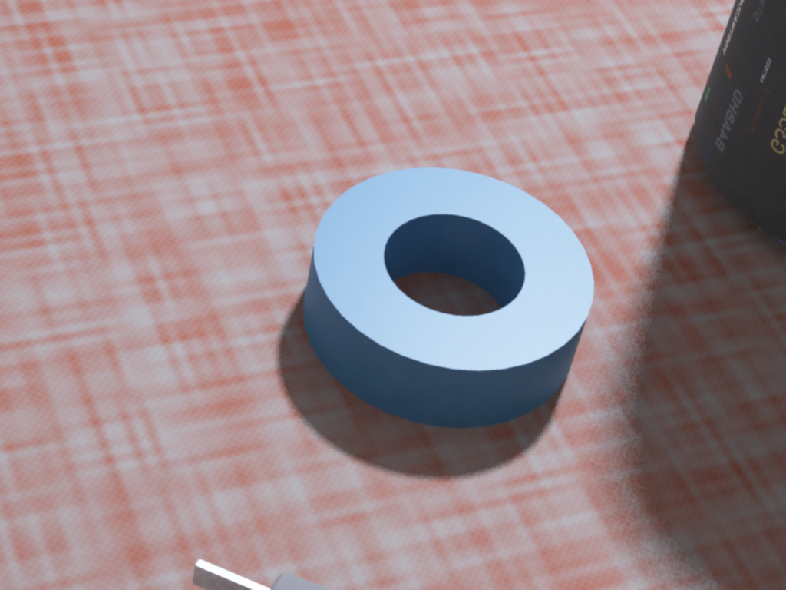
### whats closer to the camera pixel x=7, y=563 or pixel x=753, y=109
pixel x=7, y=563

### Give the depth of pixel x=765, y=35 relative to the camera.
435 millimetres

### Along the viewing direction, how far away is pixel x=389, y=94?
481 millimetres

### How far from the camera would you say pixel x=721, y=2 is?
533 millimetres

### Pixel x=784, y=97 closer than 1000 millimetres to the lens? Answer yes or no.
yes

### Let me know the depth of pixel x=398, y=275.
434 millimetres

